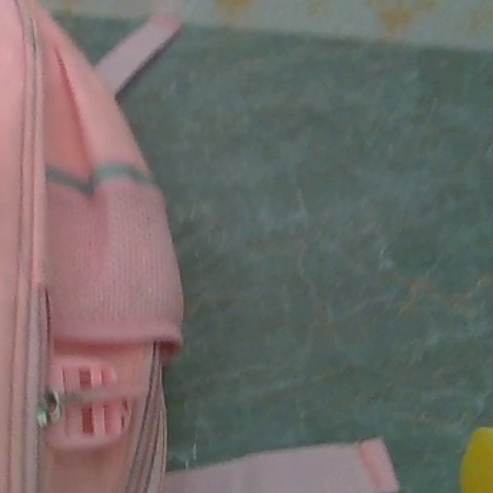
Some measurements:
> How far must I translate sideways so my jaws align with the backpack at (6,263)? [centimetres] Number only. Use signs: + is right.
-6.6
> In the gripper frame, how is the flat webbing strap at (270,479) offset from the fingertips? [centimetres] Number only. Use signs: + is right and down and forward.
[4.2, 14.7, 12.3]
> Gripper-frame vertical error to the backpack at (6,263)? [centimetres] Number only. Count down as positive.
2.4
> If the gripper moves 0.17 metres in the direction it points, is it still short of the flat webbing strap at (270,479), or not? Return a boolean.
false
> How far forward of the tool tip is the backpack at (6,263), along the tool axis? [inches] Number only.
4.5
